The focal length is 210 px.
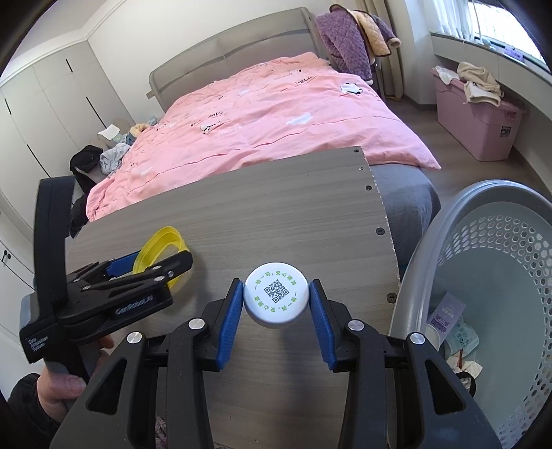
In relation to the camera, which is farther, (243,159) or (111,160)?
(111,160)

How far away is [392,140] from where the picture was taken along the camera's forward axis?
0.384m

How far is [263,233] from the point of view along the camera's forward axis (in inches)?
7.97

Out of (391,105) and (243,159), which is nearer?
(243,159)

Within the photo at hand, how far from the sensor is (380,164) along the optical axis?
382 millimetres

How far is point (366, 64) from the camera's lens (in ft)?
2.956

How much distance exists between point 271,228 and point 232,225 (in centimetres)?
4.8

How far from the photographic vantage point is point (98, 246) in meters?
0.331

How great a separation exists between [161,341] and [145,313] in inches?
2.22

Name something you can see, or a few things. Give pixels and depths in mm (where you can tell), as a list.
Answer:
- QR code (276, 298): 110 mm
- grey perforated basket (483, 221)

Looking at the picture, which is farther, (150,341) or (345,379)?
(345,379)

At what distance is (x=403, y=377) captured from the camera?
0.173 feet

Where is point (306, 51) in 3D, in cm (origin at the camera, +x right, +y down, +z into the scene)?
(28.6, -170.1, 145.2)

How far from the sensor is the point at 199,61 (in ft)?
5.134

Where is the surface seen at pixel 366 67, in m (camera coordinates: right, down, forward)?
(0.553, -1.000, 0.915)

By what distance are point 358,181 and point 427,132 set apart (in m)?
1.547

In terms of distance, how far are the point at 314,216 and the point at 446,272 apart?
6.68 inches

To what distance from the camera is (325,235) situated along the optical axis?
0.585ft
